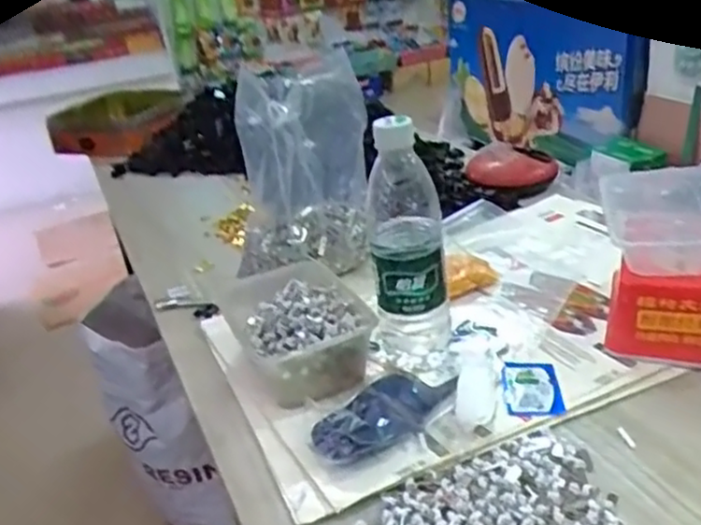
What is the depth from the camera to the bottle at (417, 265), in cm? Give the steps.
Opposite edges: (397, 114), (422, 381)
Physical span across the line of sight ≈ 22.9 cm
Span in the image = sqrt((422 - 397)^2 + (381 - 114)^2) = 268 px
Focal length ≈ 690 px
Depth = focal length * physical span / span in the image = 690 * 22.9 / 268 = 59.0 cm
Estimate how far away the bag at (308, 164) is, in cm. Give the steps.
Opposite edges: (334, 49), (339, 275)
Physical span across the line of sight ≈ 24.5 cm
Span in the image = sqrt((339 - 334)^2 + (275 - 49)^2) = 226 px
Depth = focal length * physical span / span in the image = 690 * 24.5 / 226 = 74.8 cm
